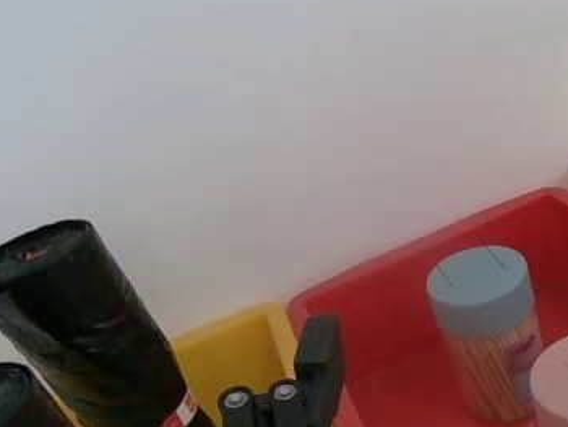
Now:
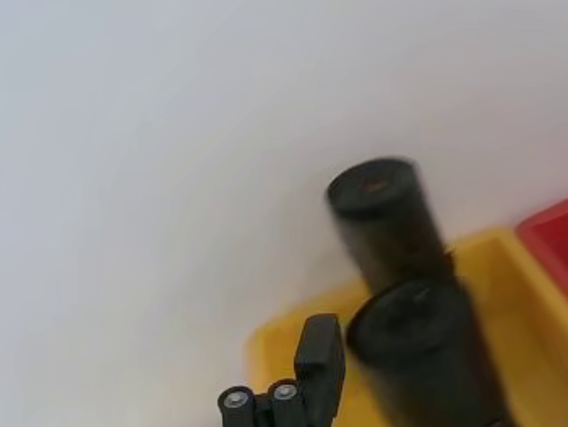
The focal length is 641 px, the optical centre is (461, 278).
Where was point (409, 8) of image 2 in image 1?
[106, 47]
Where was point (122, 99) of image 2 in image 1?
out of view
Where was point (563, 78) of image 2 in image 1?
[325, 130]
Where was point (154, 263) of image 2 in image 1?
out of view
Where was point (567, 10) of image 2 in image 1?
[317, 54]
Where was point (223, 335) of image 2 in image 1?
out of view
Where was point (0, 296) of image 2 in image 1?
out of view
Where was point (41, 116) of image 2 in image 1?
out of view
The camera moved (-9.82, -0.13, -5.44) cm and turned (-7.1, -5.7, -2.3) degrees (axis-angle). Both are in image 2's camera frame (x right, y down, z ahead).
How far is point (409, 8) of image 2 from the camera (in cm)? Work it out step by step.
In image 1: (106, 47)
Lens distortion: small
With the camera's turn undone = (106, 47) rotated by (7.1, 5.7, 2.3) degrees = (180, -47)
Parallax in x = 180 - 409 = -229 px
Pixels from centre = 180 - 461 = -281 px
Depth = (focal length * move right - pixels from centre * move ahead) / parallax = (641 * (-9.82) - (-281) * (-5.44)) / (-229) = (-6294.62 - 1528.64) / (-229) = -7823.26 / (-229) = 34.2 cm
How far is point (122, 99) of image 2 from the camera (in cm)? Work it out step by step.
In image 1: out of view, so can't triangulate
Estimated depth ≈ 30.1 cm
